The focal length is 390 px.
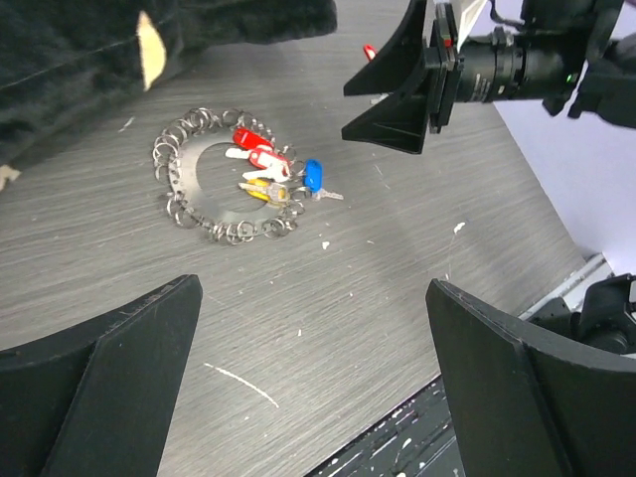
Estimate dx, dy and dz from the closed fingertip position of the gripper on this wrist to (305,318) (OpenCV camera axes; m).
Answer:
(-0.011, 0.064, 0.253)

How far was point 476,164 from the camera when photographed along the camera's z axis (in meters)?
0.655

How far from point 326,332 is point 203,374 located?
131mm

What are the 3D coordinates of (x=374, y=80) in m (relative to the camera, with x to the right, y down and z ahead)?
(0.059, -0.167, 0.407)

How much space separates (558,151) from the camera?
73.4 cm

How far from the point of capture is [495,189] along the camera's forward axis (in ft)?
2.144

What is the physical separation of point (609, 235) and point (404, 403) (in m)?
0.576

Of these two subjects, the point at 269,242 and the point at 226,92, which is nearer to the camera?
the point at 269,242

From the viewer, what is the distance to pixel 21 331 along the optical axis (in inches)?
11.35

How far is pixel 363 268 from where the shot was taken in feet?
1.513

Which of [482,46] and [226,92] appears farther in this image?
[226,92]

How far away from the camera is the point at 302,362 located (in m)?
0.383

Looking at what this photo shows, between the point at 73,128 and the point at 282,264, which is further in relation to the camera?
the point at 282,264

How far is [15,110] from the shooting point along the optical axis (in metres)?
0.234

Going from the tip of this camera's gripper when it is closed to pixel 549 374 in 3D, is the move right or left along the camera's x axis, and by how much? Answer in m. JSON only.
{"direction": "right", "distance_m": 0.045}

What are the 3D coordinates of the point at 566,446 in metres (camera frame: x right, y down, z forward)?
(0.044, 0.036, 0.068)

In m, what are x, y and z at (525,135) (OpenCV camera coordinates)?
(0.410, -0.207, 0.765)

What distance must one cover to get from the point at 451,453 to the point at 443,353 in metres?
0.367

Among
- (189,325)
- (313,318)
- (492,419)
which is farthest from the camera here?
(313,318)

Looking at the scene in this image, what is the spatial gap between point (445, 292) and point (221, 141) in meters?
0.362

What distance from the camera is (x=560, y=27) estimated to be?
0.303 meters

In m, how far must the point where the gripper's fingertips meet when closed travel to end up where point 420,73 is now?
0.228

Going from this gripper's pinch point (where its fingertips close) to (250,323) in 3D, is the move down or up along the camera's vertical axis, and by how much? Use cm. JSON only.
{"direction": "down", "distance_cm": 6.3}

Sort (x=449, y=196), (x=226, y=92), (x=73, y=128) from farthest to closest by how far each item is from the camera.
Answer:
1. (x=449, y=196)
2. (x=226, y=92)
3. (x=73, y=128)

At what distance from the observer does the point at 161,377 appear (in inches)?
4.40
